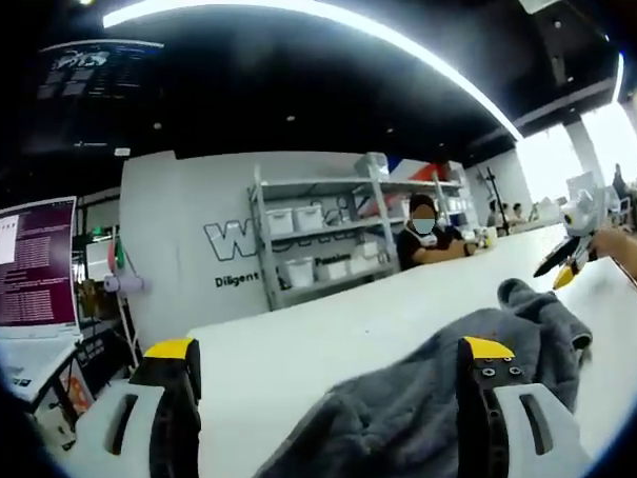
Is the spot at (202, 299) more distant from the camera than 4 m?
No

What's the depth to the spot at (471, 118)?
Approx. 2.97 m

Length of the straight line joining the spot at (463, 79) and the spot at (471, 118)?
Approx. 1.79 m

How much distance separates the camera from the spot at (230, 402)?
Approx. 0.25 m

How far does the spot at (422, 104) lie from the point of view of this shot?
Approx. 2.59 m

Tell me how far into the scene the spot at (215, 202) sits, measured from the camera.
Approx. 2.58 m

